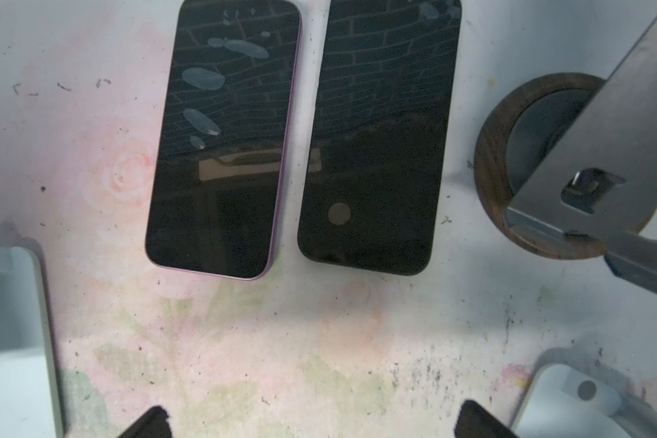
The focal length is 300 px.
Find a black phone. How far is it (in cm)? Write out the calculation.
Pixel: (230, 80)
Edge pixels: (162, 126), (284, 142)
Size in the image = √((284 - 162)² + (142 - 126)²) = 123 px
Physical size ≈ 7.0 cm
Depth = focal length · physical size / size in the image = 300 · 7.0 / 123 = 17.1 cm
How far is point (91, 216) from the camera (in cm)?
17.4
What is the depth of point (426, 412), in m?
0.156
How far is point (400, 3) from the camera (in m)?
0.162
